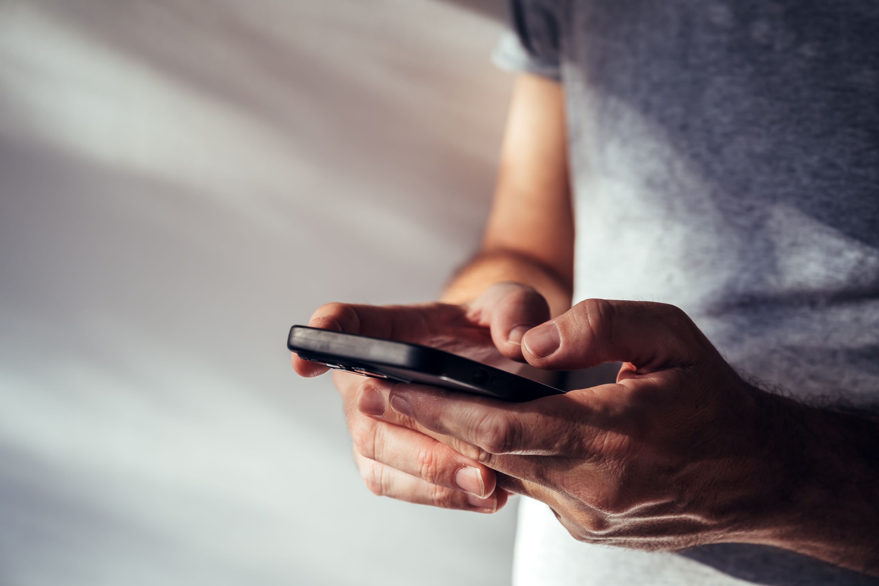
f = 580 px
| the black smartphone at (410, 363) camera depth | 22.7 centimeters. |
